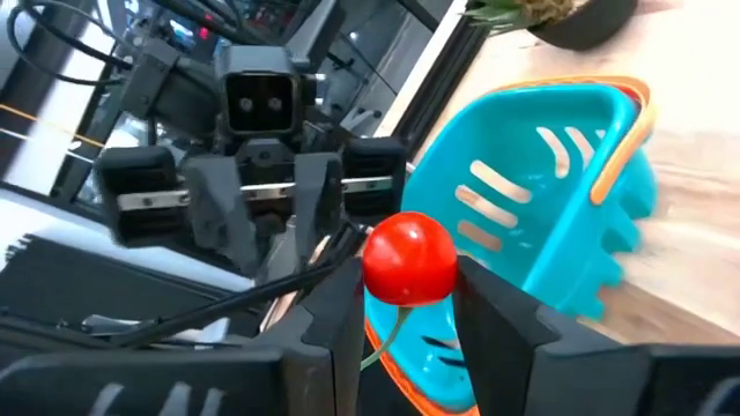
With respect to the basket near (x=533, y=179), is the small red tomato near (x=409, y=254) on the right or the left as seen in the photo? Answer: left
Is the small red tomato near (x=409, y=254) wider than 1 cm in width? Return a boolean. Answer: true
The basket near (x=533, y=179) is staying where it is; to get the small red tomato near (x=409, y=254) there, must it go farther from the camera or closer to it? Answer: farther
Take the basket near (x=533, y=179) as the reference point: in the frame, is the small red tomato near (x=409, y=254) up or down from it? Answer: down
